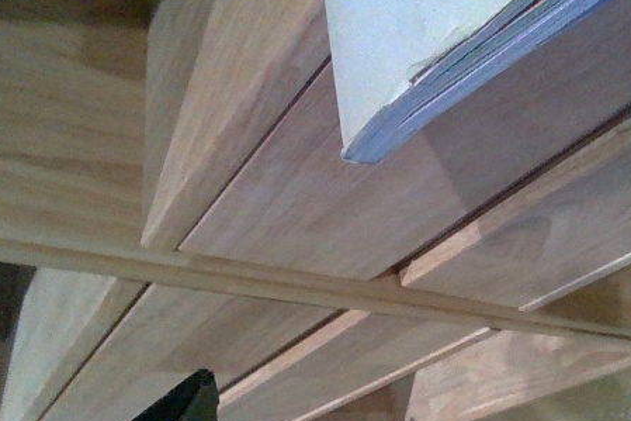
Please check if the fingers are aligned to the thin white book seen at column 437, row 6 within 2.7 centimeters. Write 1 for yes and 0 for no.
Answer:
0
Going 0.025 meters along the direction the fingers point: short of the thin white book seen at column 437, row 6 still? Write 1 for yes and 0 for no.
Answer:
1
